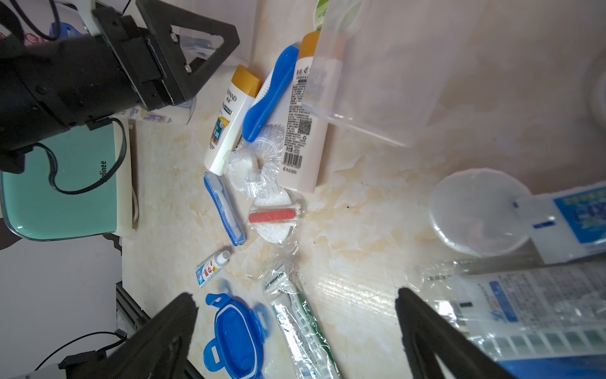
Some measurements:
To point the jaws dead-on at the wrapped razor seen at [295, 324], how much should they move horizontally and vertically in the gripper's frame? Use mm. left: 1; down: 112
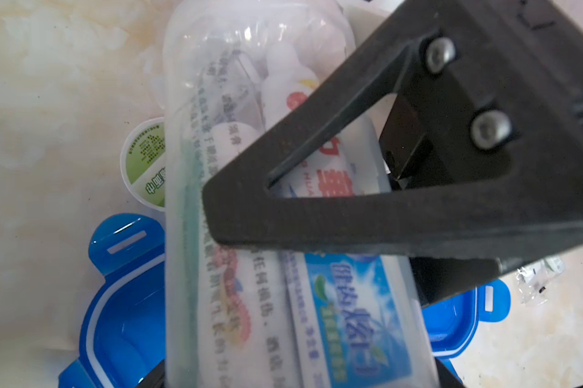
To point the jaws dead-on at the round green-labelled tub seen at [146, 165], how much should they move horizontally and vertically in the gripper's frame? Use mm. left: 78; up: 33
